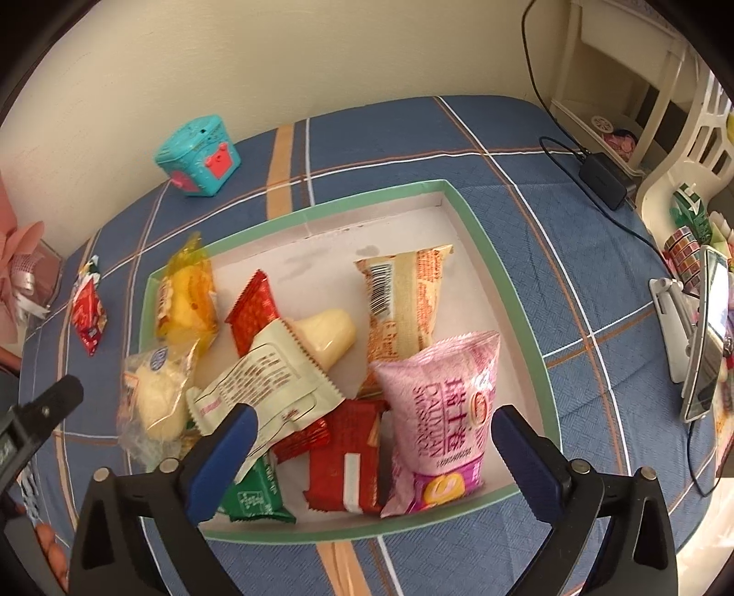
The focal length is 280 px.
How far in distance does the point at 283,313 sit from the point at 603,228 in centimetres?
32.7

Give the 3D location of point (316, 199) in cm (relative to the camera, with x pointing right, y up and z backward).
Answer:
(-5.2, 11.5, -24.2)

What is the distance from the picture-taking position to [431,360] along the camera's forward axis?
117 millimetres

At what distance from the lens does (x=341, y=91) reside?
313 millimetres

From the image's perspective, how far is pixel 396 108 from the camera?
1.011 ft

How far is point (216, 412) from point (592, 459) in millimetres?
257

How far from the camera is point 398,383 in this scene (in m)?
0.112

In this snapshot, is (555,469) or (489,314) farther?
(489,314)

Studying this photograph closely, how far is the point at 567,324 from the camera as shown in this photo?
0.183 meters

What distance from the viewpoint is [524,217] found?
22.1cm

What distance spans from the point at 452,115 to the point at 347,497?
0.424 meters

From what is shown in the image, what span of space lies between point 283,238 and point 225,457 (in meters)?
0.192

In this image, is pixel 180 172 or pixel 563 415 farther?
pixel 180 172

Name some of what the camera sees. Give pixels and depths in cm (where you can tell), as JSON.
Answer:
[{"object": "pink packet", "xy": [444, 408], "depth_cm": 11.2}, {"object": "stand", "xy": [702, 339]}]

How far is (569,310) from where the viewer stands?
7.34 inches

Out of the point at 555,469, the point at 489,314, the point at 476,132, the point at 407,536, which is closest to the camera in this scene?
the point at 555,469

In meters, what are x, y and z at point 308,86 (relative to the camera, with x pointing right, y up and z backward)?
(-0.092, 0.343, -0.295)

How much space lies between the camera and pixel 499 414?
0.095m
